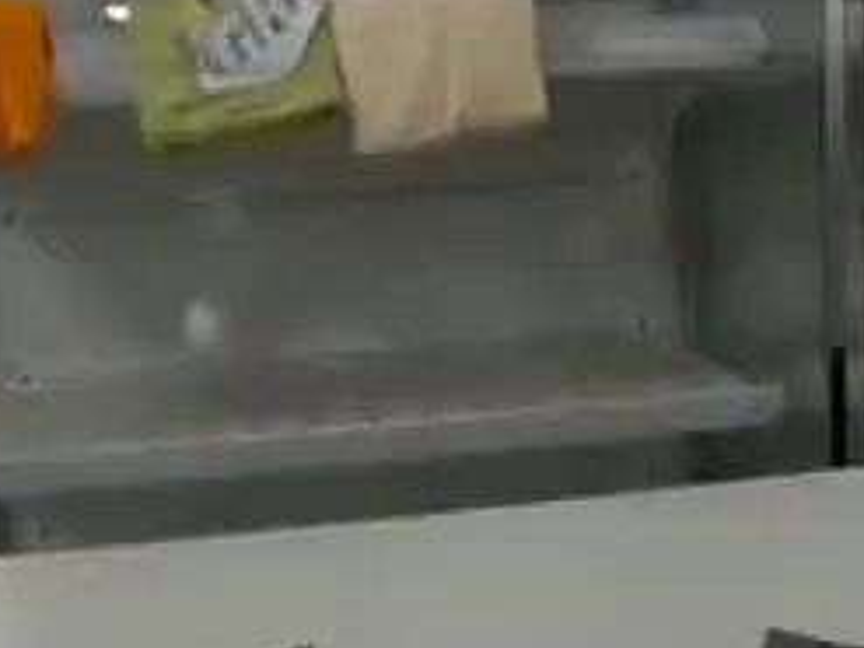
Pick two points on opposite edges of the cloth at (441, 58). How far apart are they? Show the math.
Actual span: about 18.6 cm
Opposite edges: (343, 72), (537, 46)
Span in the image = sqrt((537 - 343)^2 + (72 - 46)^2) = 196 px
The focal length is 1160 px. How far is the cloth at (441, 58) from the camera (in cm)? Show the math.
Distance = focal length * actual span / span in the image = 1160 * 18.6 / 196 = 110.1 cm
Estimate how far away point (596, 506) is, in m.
0.630
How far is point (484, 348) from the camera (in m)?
1.480
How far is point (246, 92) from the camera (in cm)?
107.0
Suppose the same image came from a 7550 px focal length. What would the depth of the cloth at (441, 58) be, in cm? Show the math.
Distance = focal length * actual span / span in the image = 7550 * 18.6 / 196 = 716.5 cm
